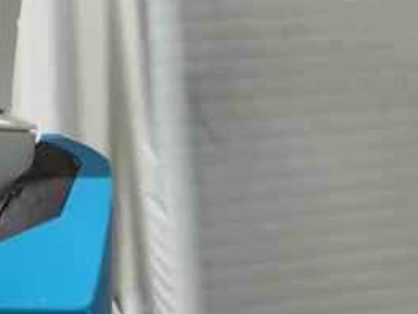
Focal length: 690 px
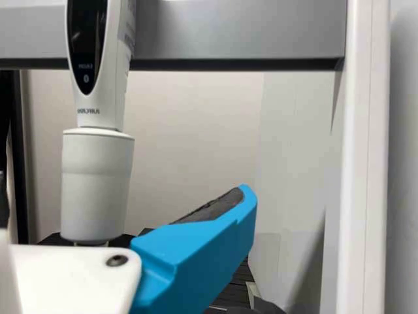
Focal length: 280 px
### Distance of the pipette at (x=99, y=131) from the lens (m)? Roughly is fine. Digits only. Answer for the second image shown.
0.15

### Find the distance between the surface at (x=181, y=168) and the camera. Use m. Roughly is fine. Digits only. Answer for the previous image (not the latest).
0.26

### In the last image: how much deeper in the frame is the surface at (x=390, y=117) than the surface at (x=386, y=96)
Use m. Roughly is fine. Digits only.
0.04

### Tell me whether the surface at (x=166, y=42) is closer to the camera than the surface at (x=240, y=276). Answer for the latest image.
yes

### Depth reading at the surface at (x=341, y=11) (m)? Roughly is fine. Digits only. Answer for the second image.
0.16

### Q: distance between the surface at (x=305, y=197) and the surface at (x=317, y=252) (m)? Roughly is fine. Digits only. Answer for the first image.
0.02

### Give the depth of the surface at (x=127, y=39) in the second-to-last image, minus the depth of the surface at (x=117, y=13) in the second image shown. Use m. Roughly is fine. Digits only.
0.16

